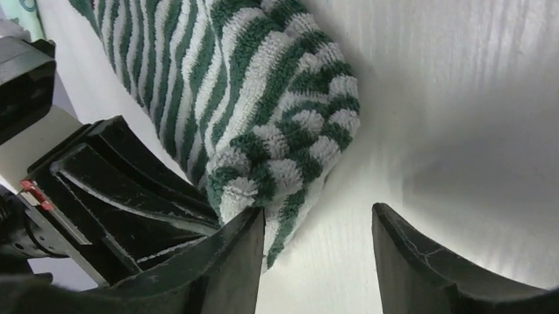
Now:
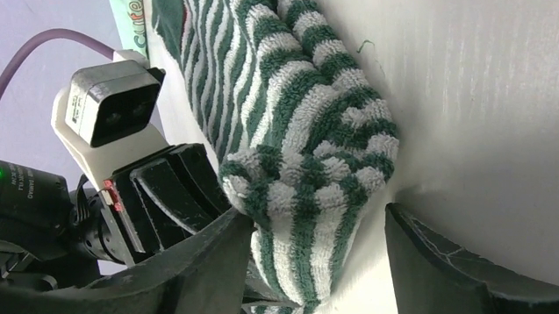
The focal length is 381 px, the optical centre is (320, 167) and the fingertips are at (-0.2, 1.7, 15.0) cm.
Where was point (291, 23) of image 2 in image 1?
out of view
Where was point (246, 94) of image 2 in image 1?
[185, 47]
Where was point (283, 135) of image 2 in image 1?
[241, 84]
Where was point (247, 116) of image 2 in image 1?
[190, 71]
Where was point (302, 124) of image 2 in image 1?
[259, 71]
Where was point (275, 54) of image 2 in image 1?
[226, 1]
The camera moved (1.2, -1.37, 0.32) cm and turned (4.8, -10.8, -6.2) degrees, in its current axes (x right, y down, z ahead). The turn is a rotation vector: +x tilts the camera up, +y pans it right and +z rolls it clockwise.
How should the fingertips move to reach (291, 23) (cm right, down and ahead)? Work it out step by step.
In image 1: out of view, so can't triangulate
Depth ≈ 15.9 cm
Right of the camera = (x - centre x) · depth / focal length = (291 - 320) · 15.9 / 381 = -1.2 cm
Down from the camera = (y - centre y) · depth / focal length = (23 - 167) · 15.9 / 381 = -6.0 cm
Offset = (right, down, depth) - fingertips = (-1.2, -6.0, 15.9) - (-0.2, 1.7, 15.0) = (-1.0, -7.7, 0.9) cm
If I closed now, would that point be between the fingertips? no
